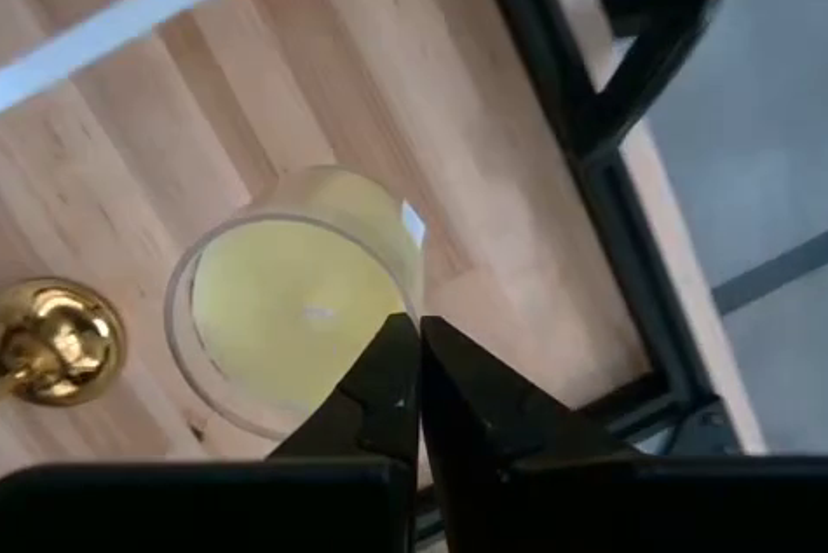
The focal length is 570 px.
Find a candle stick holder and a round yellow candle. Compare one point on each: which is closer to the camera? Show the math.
Candle stick holder: pixel (53, 328), depth ≈ 27.0 cm
Round yellow candle: pixel (297, 297), depth ≈ 12.2 cm
Comparison: 12.2 < 27.0
Answer: round yellow candle
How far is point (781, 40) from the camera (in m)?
1.139
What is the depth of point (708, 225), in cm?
121.2
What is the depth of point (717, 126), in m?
1.162
